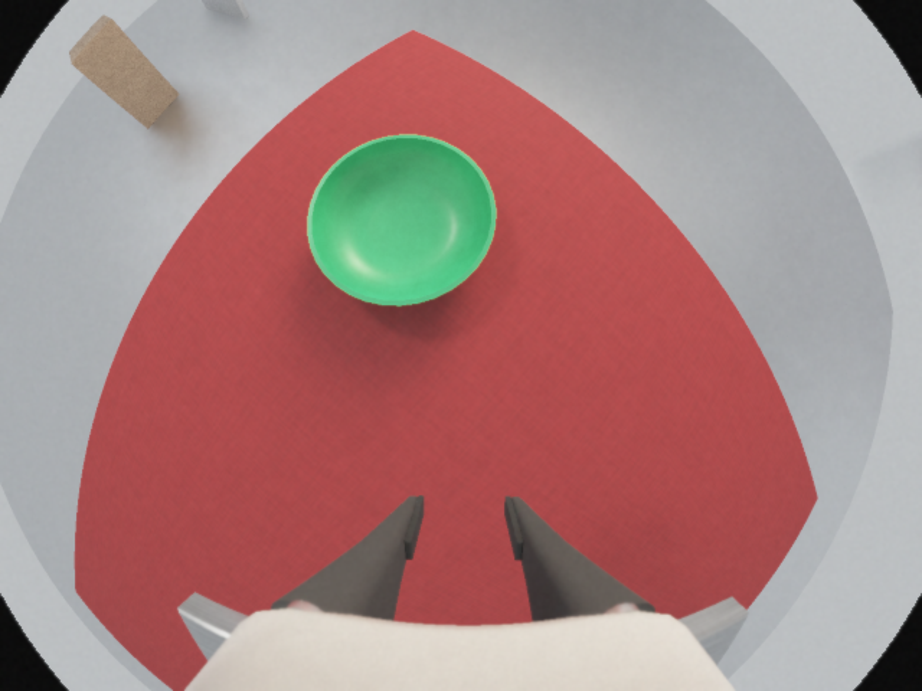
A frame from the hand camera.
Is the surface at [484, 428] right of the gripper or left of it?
Right.
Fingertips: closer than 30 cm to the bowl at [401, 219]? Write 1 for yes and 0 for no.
1
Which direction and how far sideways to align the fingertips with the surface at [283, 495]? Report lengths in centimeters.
Left by 13.8 cm.
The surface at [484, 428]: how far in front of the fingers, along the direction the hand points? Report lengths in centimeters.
12.4 cm.
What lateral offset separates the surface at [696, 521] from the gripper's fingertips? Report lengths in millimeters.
Right by 236 mm.
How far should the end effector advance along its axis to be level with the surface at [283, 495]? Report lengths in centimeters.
10.8 cm.
